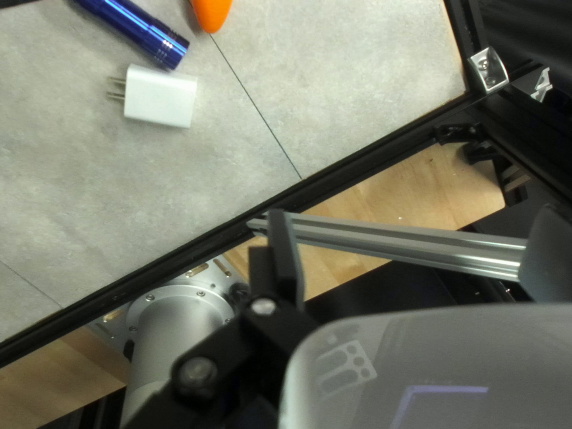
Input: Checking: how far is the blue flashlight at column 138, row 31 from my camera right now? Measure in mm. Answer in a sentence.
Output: The camera sees the blue flashlight at column 138, row 31 at a depth of 298mm.
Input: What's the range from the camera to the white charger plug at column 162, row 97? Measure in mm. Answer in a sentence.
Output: Looking through the camera, the white charger plug at column 162, row 97 is about 320mm away.
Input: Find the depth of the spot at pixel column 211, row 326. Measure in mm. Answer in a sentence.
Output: The distance from the camera to the spot at pixel column 211, row 326 is 455mm.
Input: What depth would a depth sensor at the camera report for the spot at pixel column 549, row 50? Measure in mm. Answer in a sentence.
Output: The camera depth at the spot at pixel column 549, row 50 is 371mm.
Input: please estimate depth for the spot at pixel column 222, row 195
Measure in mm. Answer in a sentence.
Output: The range from the camera to the spot at pixel column 222, row 195 is 406mm.
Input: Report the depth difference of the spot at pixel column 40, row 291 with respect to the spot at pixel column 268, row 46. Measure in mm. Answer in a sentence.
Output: The extra depth of the spot at pixel column 40, row 291 over the spot at pixel column 268, row 46 is 106mm.
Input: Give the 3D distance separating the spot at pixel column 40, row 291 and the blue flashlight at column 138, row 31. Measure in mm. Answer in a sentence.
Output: A straight line from the spot at pixel column 40, row 291 to the blue flashlight at column 138, row 31 would be 301mm long.
